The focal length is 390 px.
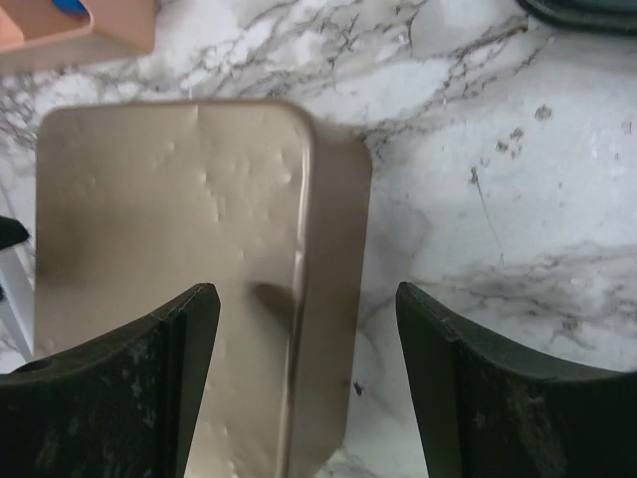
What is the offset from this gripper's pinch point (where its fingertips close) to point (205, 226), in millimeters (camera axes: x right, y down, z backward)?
(-43, -26, -15)

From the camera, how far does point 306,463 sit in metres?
0.170

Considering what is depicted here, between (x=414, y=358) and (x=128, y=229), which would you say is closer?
(x=414, y=358)

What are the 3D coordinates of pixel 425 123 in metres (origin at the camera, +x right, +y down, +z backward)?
(0.048, -0.054, -0.179)

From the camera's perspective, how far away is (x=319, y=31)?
201mm

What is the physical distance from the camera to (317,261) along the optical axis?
0.501 feet

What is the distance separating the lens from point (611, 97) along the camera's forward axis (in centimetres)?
14.5

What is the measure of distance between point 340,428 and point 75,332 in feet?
0.509

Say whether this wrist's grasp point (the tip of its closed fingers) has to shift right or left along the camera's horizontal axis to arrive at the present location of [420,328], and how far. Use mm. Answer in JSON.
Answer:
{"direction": "right", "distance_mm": 34}

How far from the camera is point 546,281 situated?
0.160 meters

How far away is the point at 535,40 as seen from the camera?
155 millimetres

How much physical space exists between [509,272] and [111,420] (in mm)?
154

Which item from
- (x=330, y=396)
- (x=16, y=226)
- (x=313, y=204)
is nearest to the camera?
(x=313, y=204)

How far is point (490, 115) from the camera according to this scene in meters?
0.166

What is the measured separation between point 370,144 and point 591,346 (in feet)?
0.422

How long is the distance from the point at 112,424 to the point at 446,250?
14.7cm

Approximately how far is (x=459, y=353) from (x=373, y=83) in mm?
148

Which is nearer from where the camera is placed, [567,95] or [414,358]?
[414,358]

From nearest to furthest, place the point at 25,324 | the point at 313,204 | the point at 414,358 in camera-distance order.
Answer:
the point at 414,358, the point at 313,204, the point at 25,324

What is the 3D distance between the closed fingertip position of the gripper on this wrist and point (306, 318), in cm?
1.0

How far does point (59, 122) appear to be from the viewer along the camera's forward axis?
0.698 feet

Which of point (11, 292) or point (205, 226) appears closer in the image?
point (205, 226)

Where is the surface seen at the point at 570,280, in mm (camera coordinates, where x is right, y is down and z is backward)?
(101, 16, -156)

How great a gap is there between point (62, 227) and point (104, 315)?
0.058 metres

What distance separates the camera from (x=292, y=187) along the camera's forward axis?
0.471ft

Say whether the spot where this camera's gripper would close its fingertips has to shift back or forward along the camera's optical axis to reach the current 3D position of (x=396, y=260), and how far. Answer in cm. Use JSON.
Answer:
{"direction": "forward", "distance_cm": 4.2}

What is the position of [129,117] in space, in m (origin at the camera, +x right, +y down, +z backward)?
(-0.091, -0.059, -0.183)
